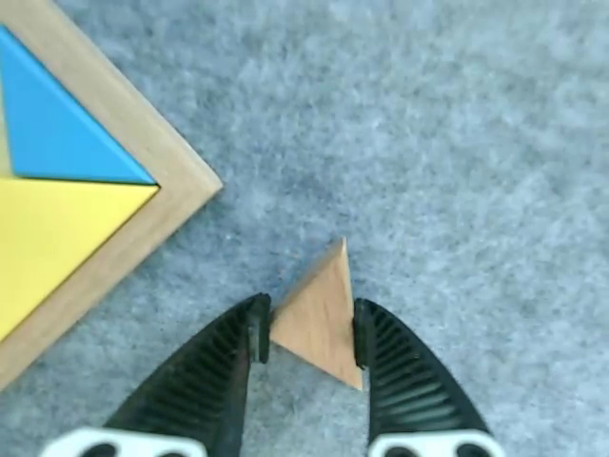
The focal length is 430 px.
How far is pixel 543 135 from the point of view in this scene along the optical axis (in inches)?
4.42

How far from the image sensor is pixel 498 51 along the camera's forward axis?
0.107 meters

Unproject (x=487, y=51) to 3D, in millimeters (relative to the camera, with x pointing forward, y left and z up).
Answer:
(107, -42, 44)

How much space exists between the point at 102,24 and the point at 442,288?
4.44 inches

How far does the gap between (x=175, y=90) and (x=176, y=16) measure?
17 millimetres

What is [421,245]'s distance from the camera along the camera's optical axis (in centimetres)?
12.0

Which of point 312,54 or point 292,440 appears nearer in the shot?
point 312,54

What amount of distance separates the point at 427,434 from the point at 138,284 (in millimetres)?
87

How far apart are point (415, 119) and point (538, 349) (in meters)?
0.078

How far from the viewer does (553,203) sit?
117mm

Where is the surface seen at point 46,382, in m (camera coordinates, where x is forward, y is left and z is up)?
(0.132, 0.083, -0.047)

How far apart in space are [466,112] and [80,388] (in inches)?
5.44

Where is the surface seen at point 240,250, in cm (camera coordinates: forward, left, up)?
(12.0, 2.1, -0.6)

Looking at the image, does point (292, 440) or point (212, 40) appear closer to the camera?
point (212, 40)

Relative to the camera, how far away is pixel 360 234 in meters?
0.119

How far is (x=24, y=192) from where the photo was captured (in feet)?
0.349

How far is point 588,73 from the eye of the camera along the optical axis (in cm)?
10.8

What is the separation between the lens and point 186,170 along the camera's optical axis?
0.106m

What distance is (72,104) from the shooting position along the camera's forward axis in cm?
10.2

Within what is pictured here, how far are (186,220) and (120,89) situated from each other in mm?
36
